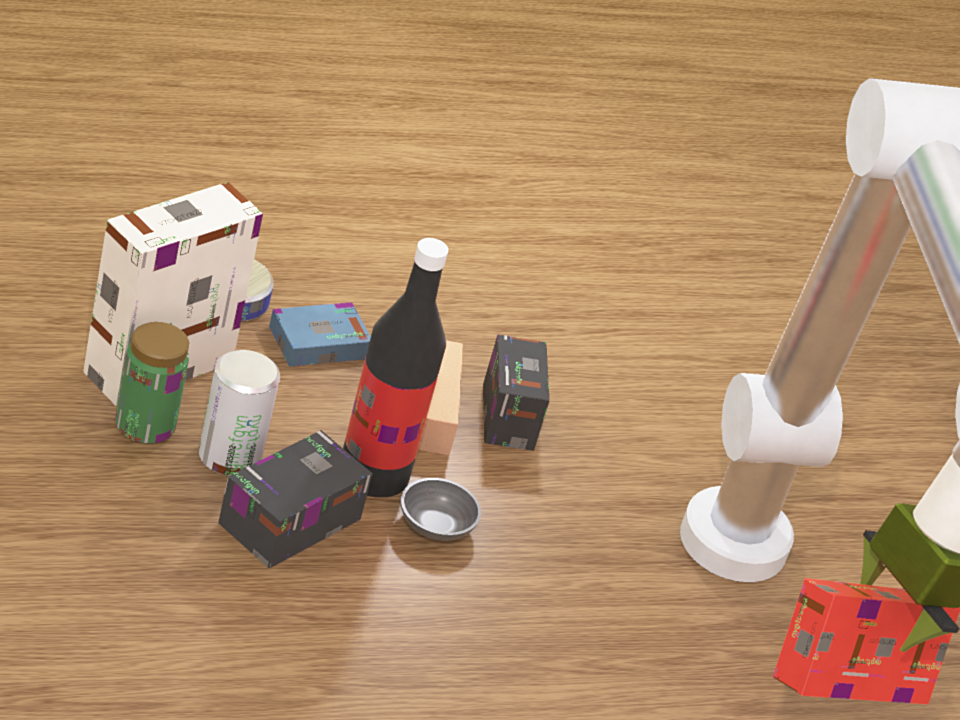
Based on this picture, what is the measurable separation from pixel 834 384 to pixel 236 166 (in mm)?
854

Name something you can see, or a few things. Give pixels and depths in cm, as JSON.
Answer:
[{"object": "jar", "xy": [152, 382], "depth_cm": 253.4}, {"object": "bowl", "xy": [440, 509], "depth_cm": 261.0}]

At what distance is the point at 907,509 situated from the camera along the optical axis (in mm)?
2252

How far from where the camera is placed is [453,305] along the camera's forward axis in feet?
9.47

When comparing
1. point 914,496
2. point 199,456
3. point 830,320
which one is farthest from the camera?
point 914,496

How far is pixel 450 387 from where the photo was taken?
2.70 meters

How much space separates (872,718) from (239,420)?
70.1cm

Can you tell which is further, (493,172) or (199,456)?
(493,172)

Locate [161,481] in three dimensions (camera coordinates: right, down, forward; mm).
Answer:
(-324, 123, 2556)

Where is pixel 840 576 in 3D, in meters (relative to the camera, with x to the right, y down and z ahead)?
(0.383, 0.230, 2.673)

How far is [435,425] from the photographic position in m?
2.66

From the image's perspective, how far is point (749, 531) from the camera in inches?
102.94

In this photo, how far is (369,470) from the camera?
2.59 metres

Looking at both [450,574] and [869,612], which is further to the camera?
[450,574]

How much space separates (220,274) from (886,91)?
2.433ft

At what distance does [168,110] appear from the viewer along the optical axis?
3.06 meters

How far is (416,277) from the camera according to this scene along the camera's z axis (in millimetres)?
2460

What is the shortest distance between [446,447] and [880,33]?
1230 millimetres
